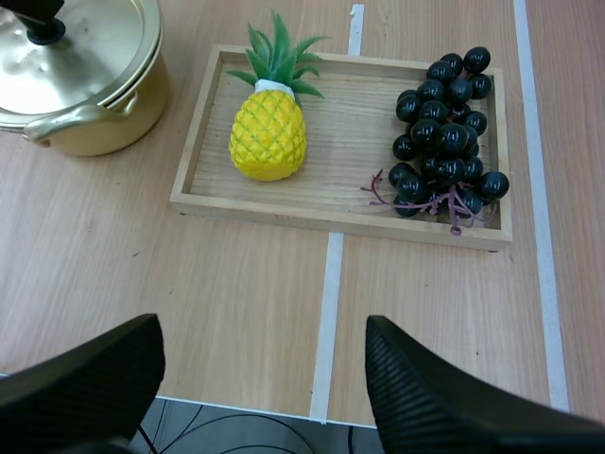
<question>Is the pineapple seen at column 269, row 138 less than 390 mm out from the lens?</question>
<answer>yes</answer>
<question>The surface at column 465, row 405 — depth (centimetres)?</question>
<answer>6.2 cm</answer>
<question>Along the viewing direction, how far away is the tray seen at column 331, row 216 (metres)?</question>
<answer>0.283 m</answer>
